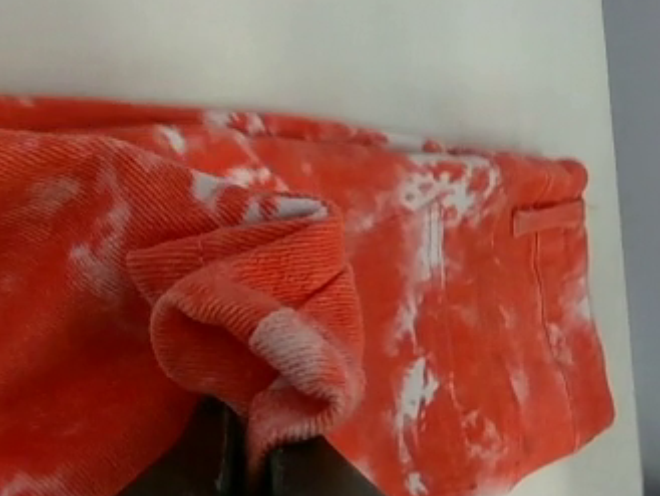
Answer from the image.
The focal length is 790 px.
Tell me how far it is between the spot at (x=428, y=352) and the spot at (x=167, y=87).
Options: 305 millimetres | 187 millimetres
187 millimetres
Depth comparison between the spot at (x=167, y=87) and the spot at (x=277, y=458): which is farther?
Options: the spot at (x=167, y=87) | the spot at (x=277, y=458)
the spot at (x=167, y=87)
the camera and the spot at (x=11, y=67) more than 180 millimetres apart?
Options: No | Yes
Yes
Give me the depth of the spot at (x=648, y=95).
Options: 136 millimetres | 609 millimetres | 288 millimetres | 1288 millimetres
609 millimetres
Looking at this photo, what's the depth of the spot at (x=450, y=169)?
Options: 580 millimetres | 402 millimetres | 837 millimetres
402 millimetres
